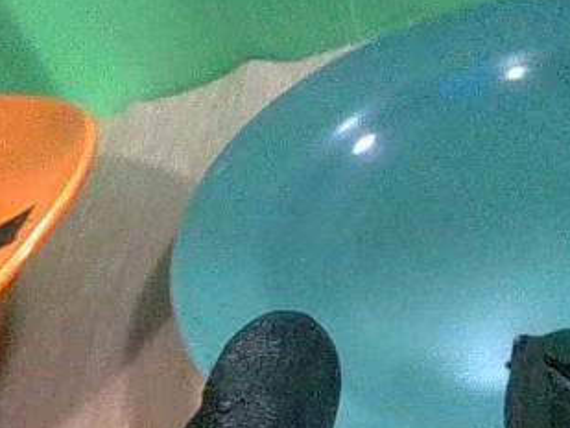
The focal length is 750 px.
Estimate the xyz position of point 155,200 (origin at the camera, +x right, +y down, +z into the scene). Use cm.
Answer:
(-5.4, -0.5, 32.5)

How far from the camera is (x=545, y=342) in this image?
85mm

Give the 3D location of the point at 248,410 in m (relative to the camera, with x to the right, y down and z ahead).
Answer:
(-0.004, 0.019, 0.072)

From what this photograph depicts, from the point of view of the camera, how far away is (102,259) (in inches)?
11.81

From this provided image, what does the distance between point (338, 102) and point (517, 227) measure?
0.306 feet

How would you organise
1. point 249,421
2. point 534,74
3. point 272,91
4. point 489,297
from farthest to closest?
point 272,91
point 534,74
point 489,297
point 249,421

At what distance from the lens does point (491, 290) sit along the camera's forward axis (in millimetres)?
206

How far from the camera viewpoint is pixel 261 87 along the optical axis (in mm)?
369

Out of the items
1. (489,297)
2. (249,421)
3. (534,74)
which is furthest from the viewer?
(534,74)

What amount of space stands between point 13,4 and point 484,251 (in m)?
0.262

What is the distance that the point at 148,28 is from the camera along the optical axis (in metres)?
0.377

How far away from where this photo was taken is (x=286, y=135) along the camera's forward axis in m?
0.275

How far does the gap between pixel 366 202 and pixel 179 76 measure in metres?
0.170

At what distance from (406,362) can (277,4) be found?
0.224m

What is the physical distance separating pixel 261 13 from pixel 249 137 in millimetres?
121

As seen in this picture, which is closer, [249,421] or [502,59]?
[249,421]

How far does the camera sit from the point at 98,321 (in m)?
0.269

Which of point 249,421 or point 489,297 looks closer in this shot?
point 249,421

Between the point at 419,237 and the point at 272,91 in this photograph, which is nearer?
the point at 419,237

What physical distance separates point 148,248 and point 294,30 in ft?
0.473

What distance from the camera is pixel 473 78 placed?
27.8cm

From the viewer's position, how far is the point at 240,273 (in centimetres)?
22.3

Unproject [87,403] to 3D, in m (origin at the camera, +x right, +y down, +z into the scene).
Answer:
(-0.062, 0.060, 0.240)
